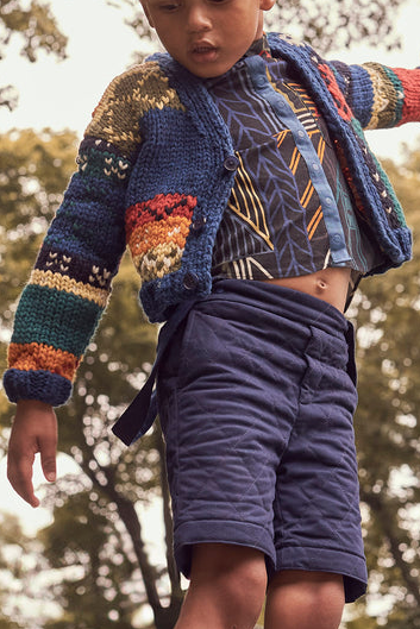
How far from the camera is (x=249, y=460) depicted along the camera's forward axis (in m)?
2.57

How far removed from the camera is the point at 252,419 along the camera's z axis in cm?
262

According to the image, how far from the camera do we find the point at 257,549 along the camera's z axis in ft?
8.28

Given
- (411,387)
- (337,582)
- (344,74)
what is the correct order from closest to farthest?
(337,582) < (344,74) < (411,387)

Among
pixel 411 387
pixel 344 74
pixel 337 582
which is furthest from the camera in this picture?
pixel 411 387

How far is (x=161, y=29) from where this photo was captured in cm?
303

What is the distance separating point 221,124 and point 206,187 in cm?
16

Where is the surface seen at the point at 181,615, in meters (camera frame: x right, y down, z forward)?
(-0.05, 0.55, 2.57)

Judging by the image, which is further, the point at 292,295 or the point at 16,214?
the point at 16,214

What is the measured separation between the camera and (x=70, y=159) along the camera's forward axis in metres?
17.7

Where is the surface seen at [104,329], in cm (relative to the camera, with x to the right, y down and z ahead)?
(-127, 19, 1714)

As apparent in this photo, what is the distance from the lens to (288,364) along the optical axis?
9.01 feet

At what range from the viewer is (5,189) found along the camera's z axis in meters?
17.1

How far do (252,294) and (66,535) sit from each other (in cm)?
1490

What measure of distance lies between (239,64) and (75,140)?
14.8 m

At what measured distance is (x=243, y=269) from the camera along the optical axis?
9.29 feet

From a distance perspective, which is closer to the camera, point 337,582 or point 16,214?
point 337,582

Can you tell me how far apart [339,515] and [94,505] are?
575 inches

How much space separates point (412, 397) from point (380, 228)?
12.5 metres

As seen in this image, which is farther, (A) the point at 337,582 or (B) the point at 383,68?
(B) the point at 383,68

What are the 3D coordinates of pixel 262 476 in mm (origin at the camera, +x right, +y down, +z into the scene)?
(95, 295, 2580)

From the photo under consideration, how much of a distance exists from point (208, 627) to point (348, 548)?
0.37m

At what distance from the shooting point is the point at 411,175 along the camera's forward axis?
62.3 feet
